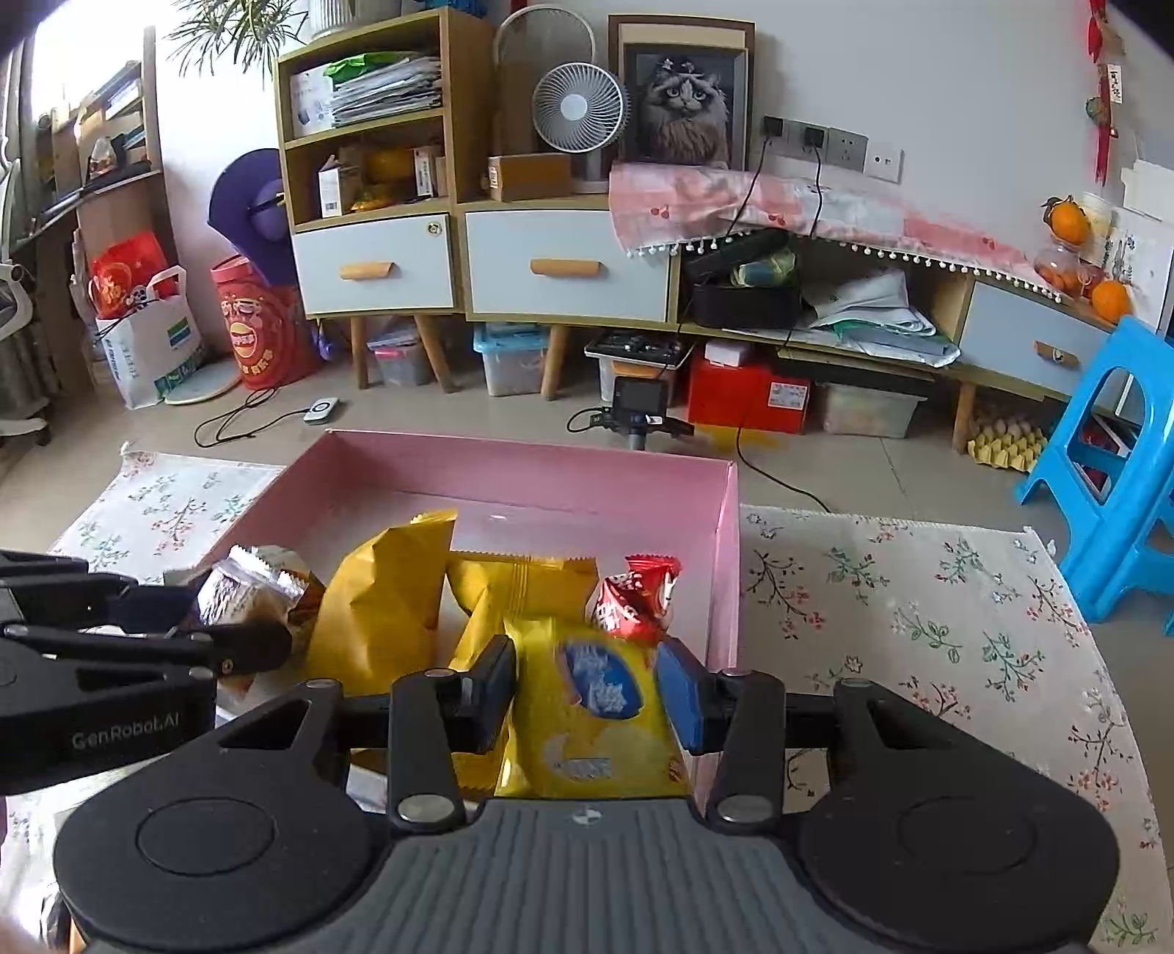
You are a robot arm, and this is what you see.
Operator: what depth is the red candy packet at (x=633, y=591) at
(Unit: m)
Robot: 0.222 m
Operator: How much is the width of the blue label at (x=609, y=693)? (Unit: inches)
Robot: 0.5 in
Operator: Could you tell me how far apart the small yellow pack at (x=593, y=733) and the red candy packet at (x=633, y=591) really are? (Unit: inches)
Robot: 4.4 in
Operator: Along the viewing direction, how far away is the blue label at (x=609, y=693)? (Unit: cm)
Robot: 11.9 cm
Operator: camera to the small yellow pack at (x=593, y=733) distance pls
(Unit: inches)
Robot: 4.5 in
